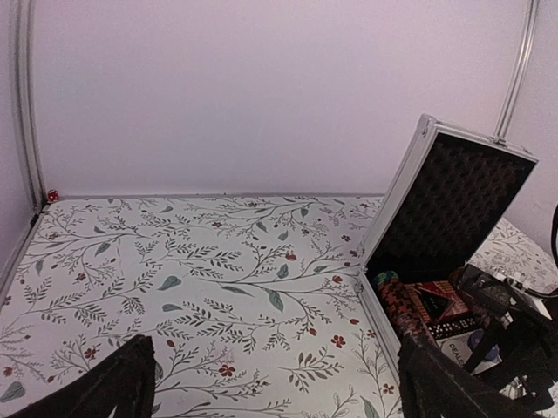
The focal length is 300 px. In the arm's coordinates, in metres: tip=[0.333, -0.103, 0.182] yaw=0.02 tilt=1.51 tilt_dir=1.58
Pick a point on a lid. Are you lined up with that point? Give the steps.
Lid: at (458, 180)
Where the gripper would land, going straight down: below the image
Gap right in the image: about 0.203 m
Gap up in the image: about 0.211 m
Image right, in the arm's axes = (cos(yaw), sin(yaw)) = (cos(0.02), sin(0.02)) = (1.000, 0.020)
Image up, in the arm's axes = (-sin(yaw), cos(yaw)) = (-0.020, 1.000)
Move = gap right * image right + gap up * image up = 0.203 * (1.000, 0.020) + 0.211 * (-0.020, 1.000) = (0.199, 0.215) m
Target = tip + move = (0.333, -0.103) + (0.199, 0.215) = (0.532, 0.112) m
Length of the move = sqrt(0.199^2 + 0.215^2) = 0.293 m
Lined up (within 0.02 m)? 0.293 >= 0.02, so no
